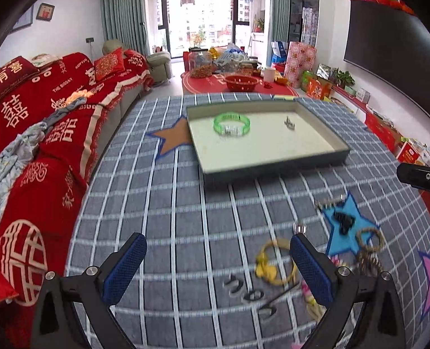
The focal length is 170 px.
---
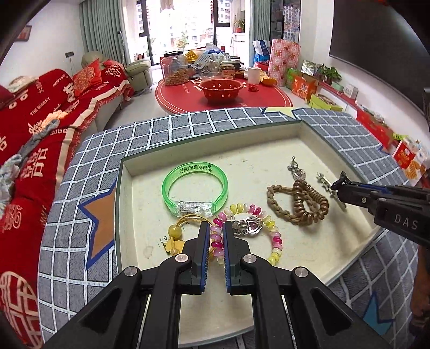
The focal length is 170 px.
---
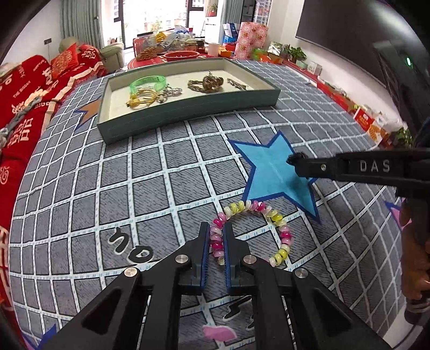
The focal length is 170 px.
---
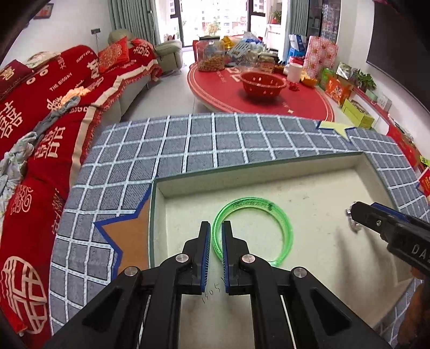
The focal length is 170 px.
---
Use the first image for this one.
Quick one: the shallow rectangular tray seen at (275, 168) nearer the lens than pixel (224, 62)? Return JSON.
{"answer": true}
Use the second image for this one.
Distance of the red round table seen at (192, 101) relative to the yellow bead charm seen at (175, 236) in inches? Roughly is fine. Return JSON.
{"answer_in": 26}
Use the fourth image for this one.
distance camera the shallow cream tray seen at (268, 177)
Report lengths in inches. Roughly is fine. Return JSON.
{"answer_in": 7}
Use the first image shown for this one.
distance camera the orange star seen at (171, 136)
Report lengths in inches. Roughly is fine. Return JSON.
{"answer_in": 13}
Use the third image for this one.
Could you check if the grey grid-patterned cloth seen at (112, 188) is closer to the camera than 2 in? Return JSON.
{"answer": false}
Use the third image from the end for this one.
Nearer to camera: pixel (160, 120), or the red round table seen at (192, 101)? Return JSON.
{"answer": "pixel (160, 120)"}
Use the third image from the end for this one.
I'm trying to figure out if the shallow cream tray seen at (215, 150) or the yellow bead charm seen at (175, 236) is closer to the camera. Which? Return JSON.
{"answer": "yellow bead charm"}
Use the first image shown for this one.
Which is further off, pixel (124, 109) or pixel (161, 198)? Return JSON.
{"answer": "pixel (124, 109)"}
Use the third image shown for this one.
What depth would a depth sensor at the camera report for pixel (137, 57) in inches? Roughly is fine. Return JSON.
{"answer_in": 31}
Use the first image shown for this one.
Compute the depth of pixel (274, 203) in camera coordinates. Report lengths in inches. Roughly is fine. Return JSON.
{"answer_in": 9}
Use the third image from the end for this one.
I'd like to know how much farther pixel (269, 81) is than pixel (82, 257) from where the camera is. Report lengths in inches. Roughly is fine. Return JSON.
{"answer_in": 25}
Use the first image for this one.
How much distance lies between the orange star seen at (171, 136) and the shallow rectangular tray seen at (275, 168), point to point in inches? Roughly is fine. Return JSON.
{"answer_in": 8}
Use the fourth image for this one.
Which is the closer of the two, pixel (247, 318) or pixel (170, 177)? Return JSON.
{"answer": "pixel (247, 318)"}
